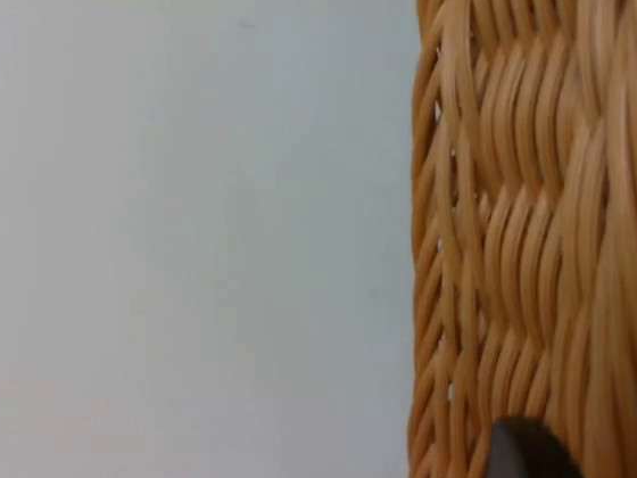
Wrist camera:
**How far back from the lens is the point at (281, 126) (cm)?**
It's roughly 29.1 cm from the lens.

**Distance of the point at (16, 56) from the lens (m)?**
The point at (16, 56) sits about 0.239 m away.

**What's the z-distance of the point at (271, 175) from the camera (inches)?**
Depth: 11.3 in.

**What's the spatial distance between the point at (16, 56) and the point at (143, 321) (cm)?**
Roughly 10.0 cm in a straight line.

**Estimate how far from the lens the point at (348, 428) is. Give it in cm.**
I'd estimate 29.6 cm.

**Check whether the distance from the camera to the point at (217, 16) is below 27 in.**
Yes

